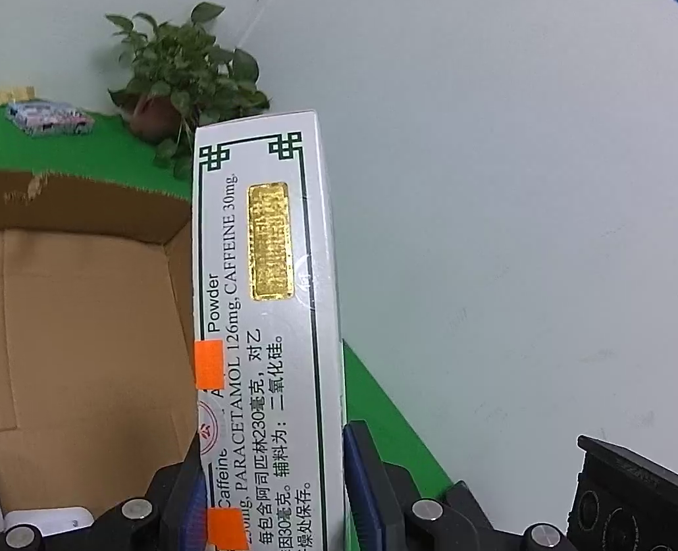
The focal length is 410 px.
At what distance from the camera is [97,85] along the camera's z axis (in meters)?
0.904

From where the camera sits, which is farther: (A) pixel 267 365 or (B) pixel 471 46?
(B) pixel 471 46

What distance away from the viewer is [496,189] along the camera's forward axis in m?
0.613

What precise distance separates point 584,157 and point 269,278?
0.625 metres

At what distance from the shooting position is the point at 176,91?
2.712ft

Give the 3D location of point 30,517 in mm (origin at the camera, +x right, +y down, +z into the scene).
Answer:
(-204, 159, 174)

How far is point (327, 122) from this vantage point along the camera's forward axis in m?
0.805

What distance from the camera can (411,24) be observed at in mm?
693

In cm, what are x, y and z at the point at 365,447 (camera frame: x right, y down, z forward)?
(0.7, 4.3, 9.6)

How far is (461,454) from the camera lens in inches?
24.34

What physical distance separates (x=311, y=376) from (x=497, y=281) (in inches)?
22.60

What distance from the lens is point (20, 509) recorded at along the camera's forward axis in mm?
177

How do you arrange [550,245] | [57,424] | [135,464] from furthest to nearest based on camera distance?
[550,245] → [135,464] → [57,424]

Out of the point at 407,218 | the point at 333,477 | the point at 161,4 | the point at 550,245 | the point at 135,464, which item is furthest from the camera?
the point at 161,4

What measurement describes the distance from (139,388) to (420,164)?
0.575 m

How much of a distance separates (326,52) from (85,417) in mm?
843

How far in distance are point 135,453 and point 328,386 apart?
266 millimetres

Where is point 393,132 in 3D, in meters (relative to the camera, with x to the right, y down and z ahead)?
(0.107, -0.267, 0.719)

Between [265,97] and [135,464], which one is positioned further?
[265,97]

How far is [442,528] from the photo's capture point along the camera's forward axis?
0.219 feet

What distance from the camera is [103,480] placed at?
0.240 metres

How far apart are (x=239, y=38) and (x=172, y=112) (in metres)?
0.355

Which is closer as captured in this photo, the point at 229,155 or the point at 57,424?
the point at 229,155
